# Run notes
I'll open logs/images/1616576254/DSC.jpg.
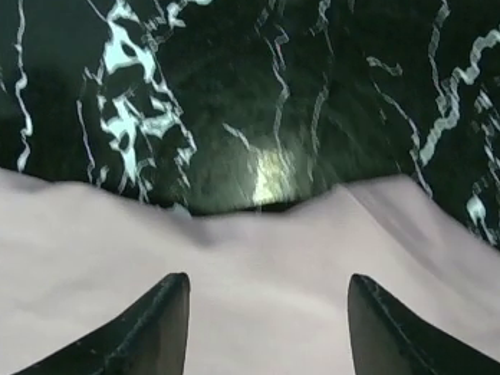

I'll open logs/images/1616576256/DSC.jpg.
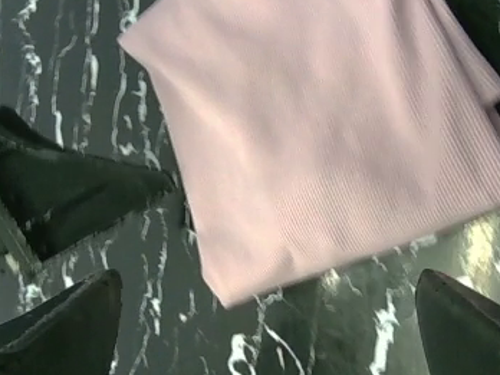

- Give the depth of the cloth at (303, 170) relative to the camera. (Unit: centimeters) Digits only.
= 26.7
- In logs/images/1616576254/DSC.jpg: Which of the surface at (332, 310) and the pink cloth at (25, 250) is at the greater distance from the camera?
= pink cloth at (25, 250)
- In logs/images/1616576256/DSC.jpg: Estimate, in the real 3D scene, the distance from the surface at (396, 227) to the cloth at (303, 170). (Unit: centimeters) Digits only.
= 5.1
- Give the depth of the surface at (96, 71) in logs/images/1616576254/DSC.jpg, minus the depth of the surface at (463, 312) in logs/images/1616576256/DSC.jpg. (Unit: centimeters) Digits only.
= 16.2
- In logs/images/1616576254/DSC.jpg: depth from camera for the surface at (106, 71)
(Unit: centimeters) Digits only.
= 27.2
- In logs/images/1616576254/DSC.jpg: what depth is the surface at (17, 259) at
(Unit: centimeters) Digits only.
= 31.1
